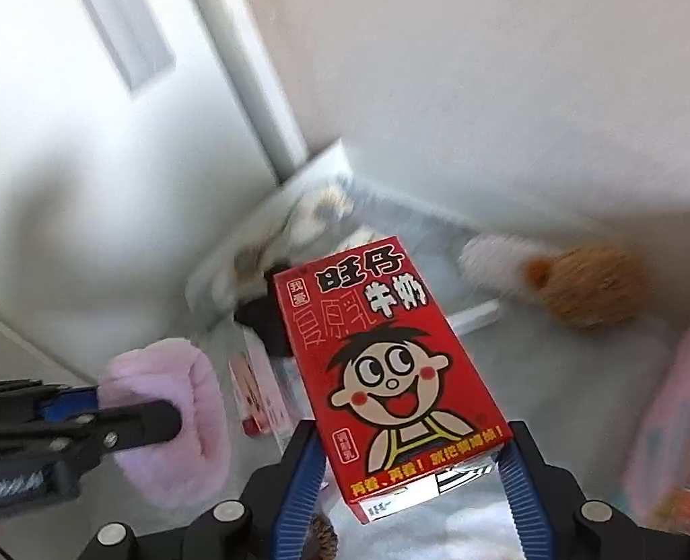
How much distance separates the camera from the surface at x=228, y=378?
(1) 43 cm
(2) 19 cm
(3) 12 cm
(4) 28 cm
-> 4
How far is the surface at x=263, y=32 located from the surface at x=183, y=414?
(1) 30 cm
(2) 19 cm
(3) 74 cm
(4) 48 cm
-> 1
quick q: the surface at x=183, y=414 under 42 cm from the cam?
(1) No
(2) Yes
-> 2
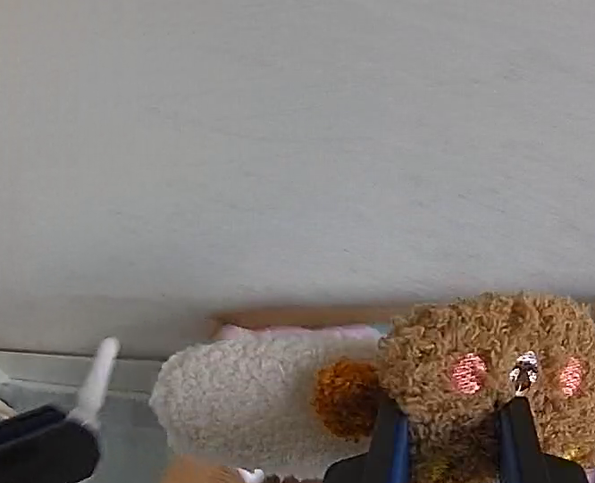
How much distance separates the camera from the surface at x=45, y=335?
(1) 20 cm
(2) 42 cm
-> 2
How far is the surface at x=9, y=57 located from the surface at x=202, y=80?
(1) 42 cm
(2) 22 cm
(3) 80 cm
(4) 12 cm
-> 4
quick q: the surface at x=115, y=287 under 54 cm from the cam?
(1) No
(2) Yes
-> 2
